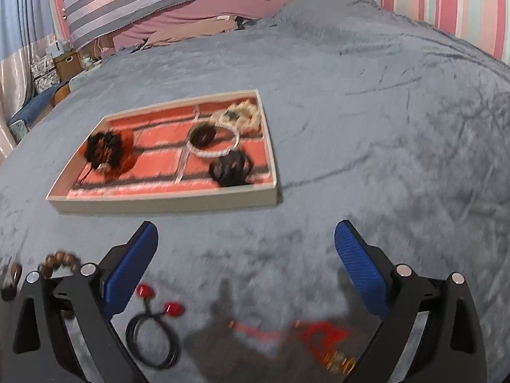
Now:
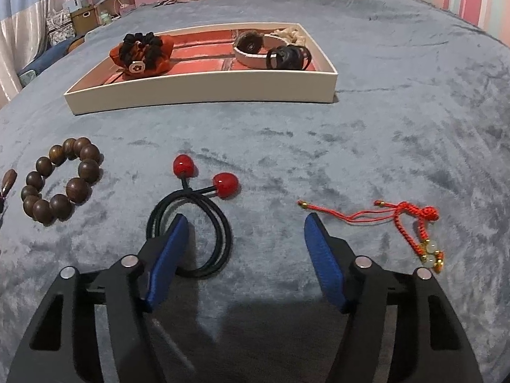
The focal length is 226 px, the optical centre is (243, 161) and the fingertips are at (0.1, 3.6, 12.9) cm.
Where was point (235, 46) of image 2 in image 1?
[189, 139]
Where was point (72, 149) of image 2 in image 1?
[63, 260]
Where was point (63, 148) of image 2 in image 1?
[55, 258]
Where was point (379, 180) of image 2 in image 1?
[302, 300]
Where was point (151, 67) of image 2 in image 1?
[116, 166]
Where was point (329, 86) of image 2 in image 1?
[269, 196]
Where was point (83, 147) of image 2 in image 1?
[71, 263]
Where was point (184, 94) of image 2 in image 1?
[143, 210]
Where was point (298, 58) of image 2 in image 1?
[238, 172]
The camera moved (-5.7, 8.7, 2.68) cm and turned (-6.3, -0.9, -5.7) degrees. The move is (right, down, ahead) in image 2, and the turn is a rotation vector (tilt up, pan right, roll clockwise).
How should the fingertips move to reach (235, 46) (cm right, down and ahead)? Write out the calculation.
Same point in image 1: (189, 139)
Lens distortion: too large to triangulate
Depth by eye ≈ 27.9 cm
Right of the camera ≈ -1.1 cm
Down from the camera ≈ -15.7 cm
Offset = (right, down, depth) - fingertips = (-1.1, -15.7, 27.9) - (0.1, 3.6, 12.9) = (-1.2, -19.3, 15.0) cm
Between the fingers? no
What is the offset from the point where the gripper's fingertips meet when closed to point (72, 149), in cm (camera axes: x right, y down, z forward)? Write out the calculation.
Same point in image 1: (63, 260)
Lens distortion: too large to triangulate
Depth by eye ≈ 16.9 cm
Right of the camera ≈ -16.4 cm
Down from the camera ≈ -1.2 cm
Offset = (right, down, depth) - fingertips = (-16.4, -1.2, 16.9) - (0.1, 3.6, 12.9) = (-16.5, -4.8, 4.0) cm
Between the fingers? no
